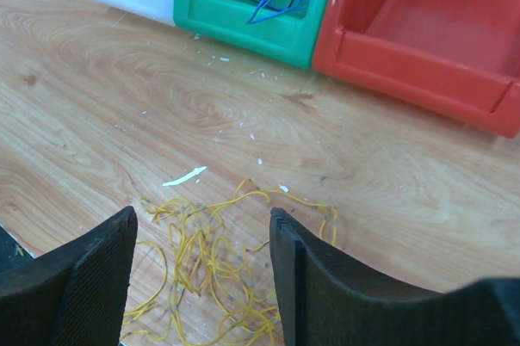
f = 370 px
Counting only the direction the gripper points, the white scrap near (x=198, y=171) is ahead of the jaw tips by 9.0 centimeters.
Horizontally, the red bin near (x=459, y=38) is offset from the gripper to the right.
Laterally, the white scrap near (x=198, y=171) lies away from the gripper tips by 0.9 centimeters left.
